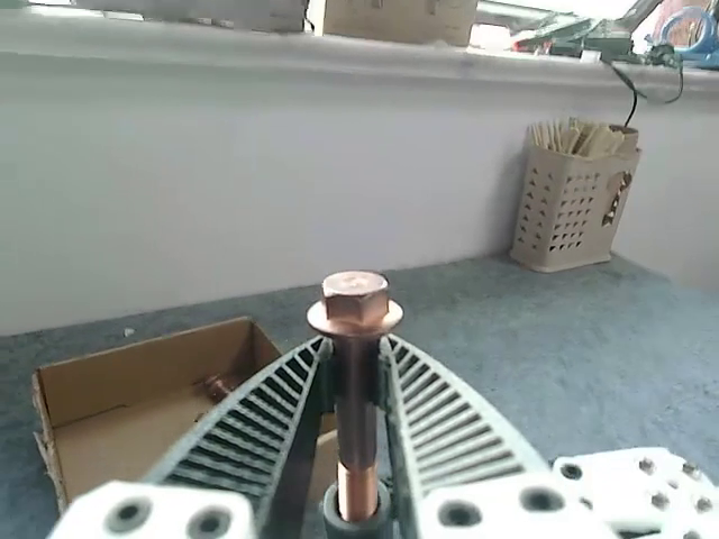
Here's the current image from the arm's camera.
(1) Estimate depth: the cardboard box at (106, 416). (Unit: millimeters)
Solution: 364 mm
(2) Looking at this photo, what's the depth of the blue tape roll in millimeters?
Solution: 806 mm
